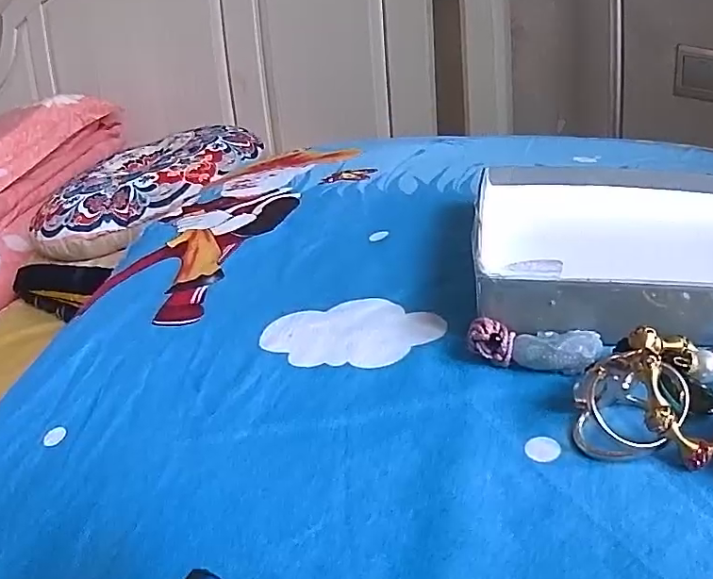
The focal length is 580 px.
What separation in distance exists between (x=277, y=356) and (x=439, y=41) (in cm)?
77.1

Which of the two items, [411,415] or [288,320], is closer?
[411,415]

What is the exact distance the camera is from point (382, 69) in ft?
3.050

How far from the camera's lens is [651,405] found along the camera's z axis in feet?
0.555

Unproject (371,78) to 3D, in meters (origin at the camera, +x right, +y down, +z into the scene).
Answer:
(0.012, -0.358, 0.944)

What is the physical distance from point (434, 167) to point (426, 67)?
0.484m

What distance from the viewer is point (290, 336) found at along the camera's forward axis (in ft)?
0.913

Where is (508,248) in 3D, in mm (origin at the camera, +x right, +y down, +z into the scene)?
(84, -24, 319)

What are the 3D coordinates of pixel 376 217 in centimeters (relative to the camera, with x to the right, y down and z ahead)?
(1.3, -5.0, 40.4)

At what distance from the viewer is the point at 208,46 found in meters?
1.039

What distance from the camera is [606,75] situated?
824 millimetres

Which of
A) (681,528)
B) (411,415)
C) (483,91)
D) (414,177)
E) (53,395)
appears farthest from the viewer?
(483,91)

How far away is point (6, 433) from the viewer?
9.82 inches

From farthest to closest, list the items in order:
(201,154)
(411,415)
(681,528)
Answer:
(201,154)
(411,415)
(681,528)

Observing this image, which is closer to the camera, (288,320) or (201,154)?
(288,320)

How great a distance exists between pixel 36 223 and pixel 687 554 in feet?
2.785

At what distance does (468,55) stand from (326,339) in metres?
0.714

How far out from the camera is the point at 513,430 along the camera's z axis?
195 mm

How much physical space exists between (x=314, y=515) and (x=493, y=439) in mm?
67

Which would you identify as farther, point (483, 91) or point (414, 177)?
point (483, 91)

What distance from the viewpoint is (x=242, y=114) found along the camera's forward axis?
1073 mm

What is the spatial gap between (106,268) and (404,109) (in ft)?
1.745

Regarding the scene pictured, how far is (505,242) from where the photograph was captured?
324 mm
